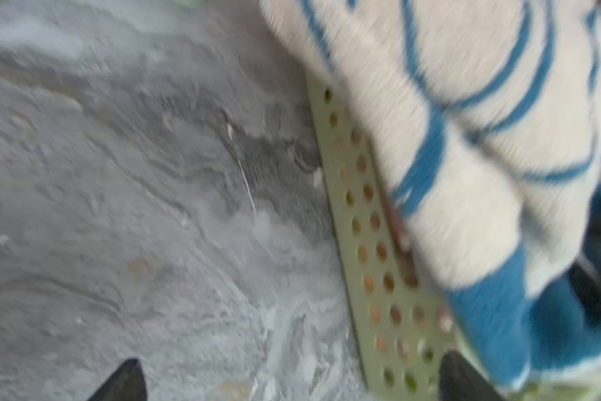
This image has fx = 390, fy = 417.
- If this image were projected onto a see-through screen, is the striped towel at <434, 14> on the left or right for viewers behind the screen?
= left
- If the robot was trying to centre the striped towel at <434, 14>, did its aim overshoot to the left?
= yes
